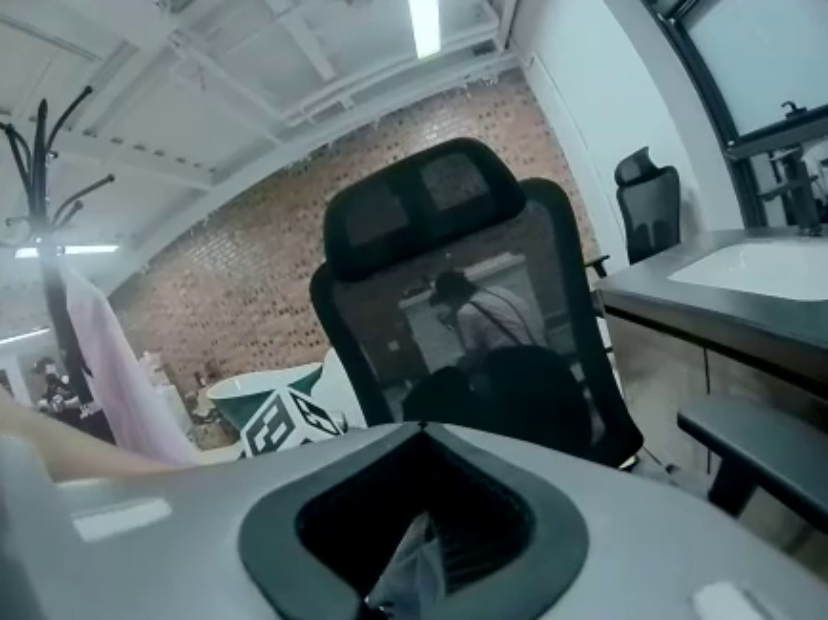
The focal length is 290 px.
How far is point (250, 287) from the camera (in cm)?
278.5
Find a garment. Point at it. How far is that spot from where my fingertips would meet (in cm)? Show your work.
Where the fingertips would meet: at (410, 426), depth ≈ 10.7 cm
Garment: at (495, 317), depth ≈ 48.7 cm
Forward = object depth − fingertip depth = 48.7 − 10.7 = 38.0 cm
Right of the fingertips ≈ 12.3 cm
Down from the fingertips ≈ -0.7 cm
Straight-line distance = √(forward² + right² + down²) = √(38.0² + 12.3² + (-0.7)²) = 39.9 cm
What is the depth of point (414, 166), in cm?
48.1
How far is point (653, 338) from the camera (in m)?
0.542
